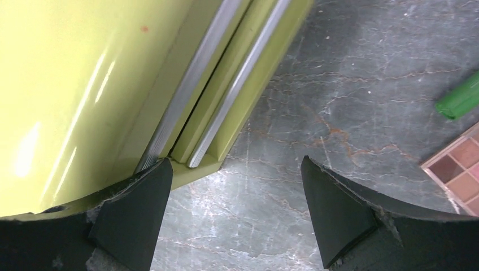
[request] In the camera image, which side of the eyeshadow palette at (x=451, y=166), left or right, is the one farther from the gripper?
[reply] right
[request] If the eyeshadow palette at (x=451, y=166) were pushed directly away from the ribbed silver drawer handle at (x=185, y=90), would it move to the right or left in the image?
[reply] right
[request] Cropping slivers off the image's lower edge, which object is lost sooner, the ribbed silver drawer handle at (x=185, y=90) or the eyeshadow palette at (x=451, y=166)?
[reply] the eyeshadow palette
[request] If the camera faces along -z, as in OpenGL, which would have the smaller z coordinate, the ribbed silver drawer handle at (x=185, y=90) or the eyeshadow palette at (x=451, y=166)?
[reply] the eyeshadow palette
